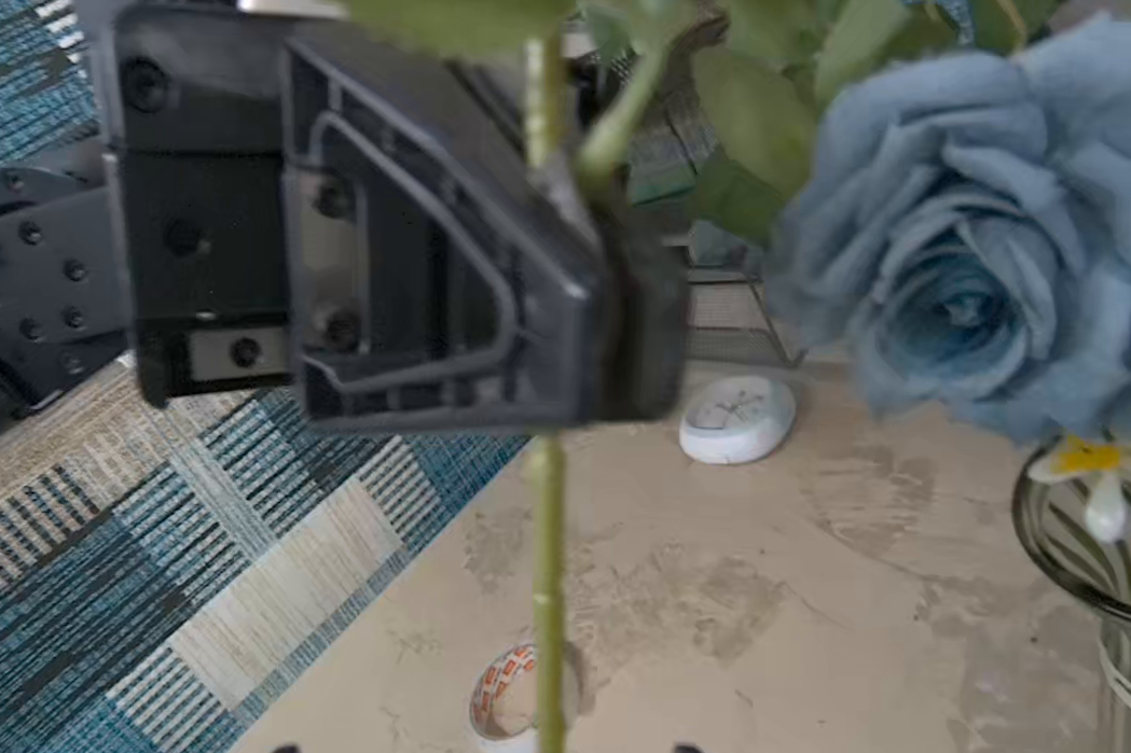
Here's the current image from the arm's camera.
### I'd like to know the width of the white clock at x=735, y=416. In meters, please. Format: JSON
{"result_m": 0.105}

